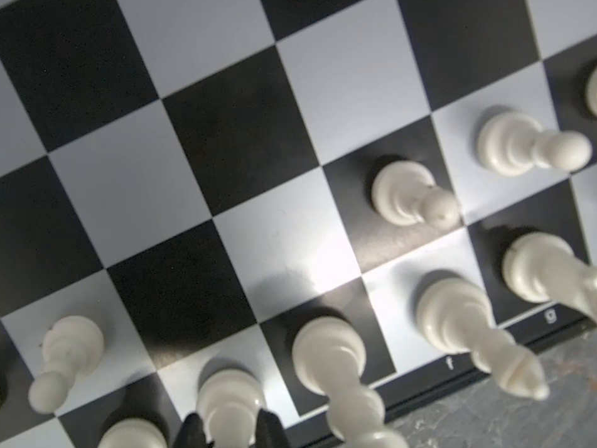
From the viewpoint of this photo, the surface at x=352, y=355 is 4.6 in away.
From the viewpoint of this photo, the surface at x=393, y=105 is 4.5 in away.
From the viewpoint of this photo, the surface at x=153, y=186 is 4.1 in away.
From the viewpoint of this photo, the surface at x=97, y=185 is 4.0 in away.
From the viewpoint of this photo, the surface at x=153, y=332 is 4.5 in away.
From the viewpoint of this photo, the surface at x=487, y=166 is 4.8 in away.
